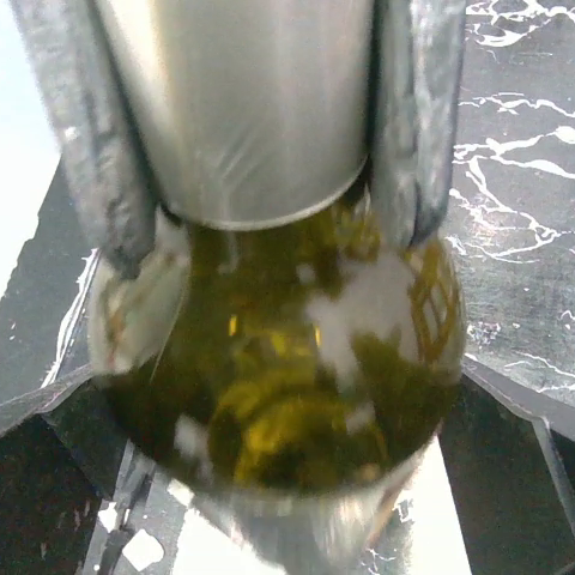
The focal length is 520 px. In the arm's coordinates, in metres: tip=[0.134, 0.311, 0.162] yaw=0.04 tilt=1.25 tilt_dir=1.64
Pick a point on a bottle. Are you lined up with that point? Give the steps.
Bottle: pixel (279, 336)
Spot straight below the gripper: (283, 359)
Error right in the picture ≈ 0.007 m
Error up in the picture ≈ -0.014 m (measured parallel to the ground, though from here the point appears above the landing spot)
Picture right, in the arm's axes = (cos(yaw), sin(yaw)) = (cos(0.04), sin(0.04)) = (0.999, 0.040)
Picture up, in the arm's axes = (-sin(yaw), cos(yaw)) = (-0.040, 0.999)
Move = error right * picture right + error up * picture up = 0.007 * (0.999, 0.040) + (-0.014) * (-0.040, 0.999) = (0.008, -0.014) m
Goal = tip + move = (0.134, 0.311) + (0.008, -0.014) = (0.142, 0.297) m
Distance to move = sqrt(0.008^2 + (-0.014)^2) = 0.016 m
Lined up (within 0.02 m)? 0.016 < 0.02, so yes
